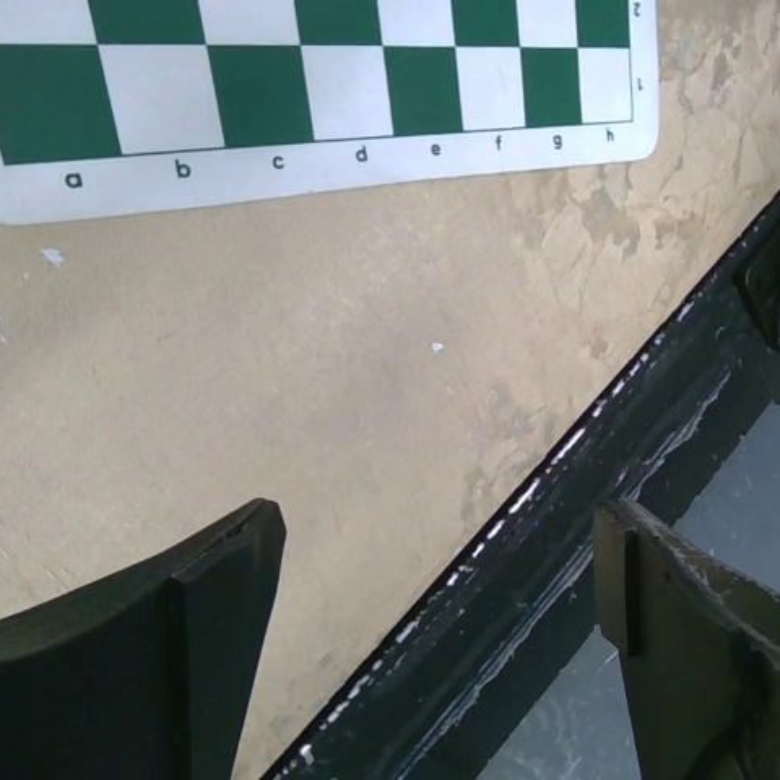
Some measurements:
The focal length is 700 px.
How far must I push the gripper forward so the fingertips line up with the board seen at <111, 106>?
6.4 in

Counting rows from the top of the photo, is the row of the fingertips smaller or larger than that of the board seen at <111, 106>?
Larger

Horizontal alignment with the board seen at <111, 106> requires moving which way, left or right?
Left

